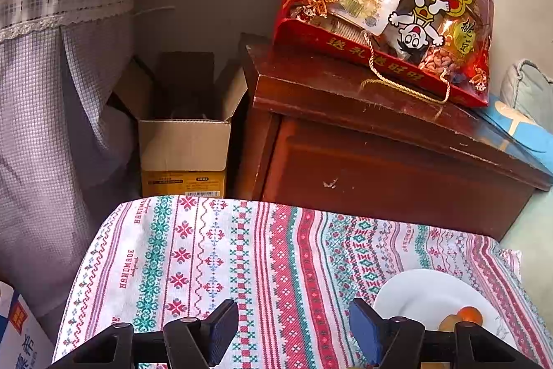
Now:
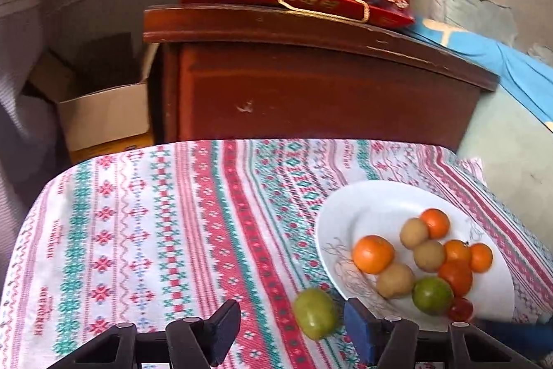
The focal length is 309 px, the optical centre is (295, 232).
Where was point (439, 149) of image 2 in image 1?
[486, 239]
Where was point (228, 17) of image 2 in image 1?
[337, 103]
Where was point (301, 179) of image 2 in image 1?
[364, 258]
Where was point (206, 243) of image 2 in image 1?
[274, 307]
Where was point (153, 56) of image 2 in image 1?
[241, 97]
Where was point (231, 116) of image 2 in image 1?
[315, 189]
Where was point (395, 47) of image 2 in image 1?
[473, 149]
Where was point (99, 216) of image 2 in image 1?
[175, 256]
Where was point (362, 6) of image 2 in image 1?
[445, 85]
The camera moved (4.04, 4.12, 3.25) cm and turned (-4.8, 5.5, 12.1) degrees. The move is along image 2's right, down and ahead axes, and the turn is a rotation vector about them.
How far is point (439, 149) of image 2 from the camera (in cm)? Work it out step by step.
In image 1: (486, 239)
Lens distortion: too large to triangulate
Estimated depth: about 42.8 cm
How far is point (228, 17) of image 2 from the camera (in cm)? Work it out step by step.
In image 1: (337, 103)
Lens distortion: too large to triangulate
Estimated depth: about 20.0 cm
